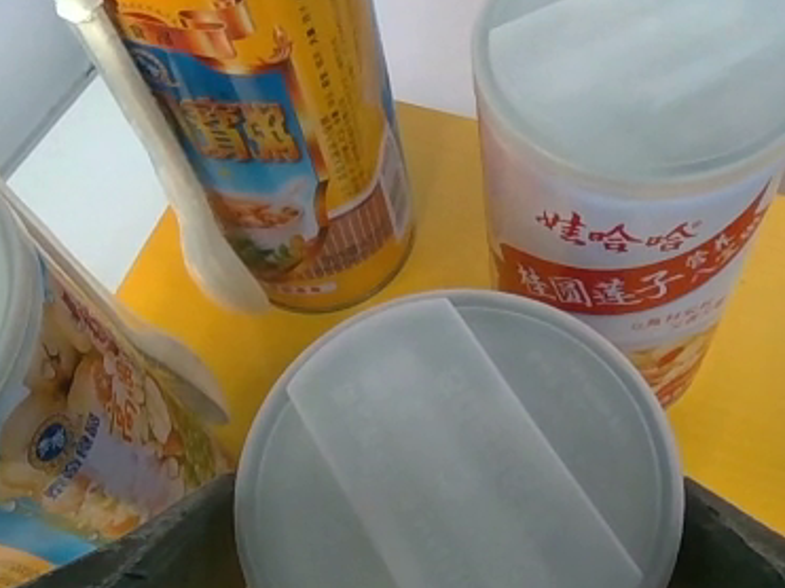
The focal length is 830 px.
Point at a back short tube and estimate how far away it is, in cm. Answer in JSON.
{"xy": [650, 166], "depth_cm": 14.5}
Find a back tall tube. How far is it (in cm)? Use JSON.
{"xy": [254, 100], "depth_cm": 18.6}
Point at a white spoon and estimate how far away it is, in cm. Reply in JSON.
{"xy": [132, 111], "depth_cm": 18.5}
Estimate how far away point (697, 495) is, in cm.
13.0
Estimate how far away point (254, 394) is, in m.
0.264
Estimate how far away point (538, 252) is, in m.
0.177
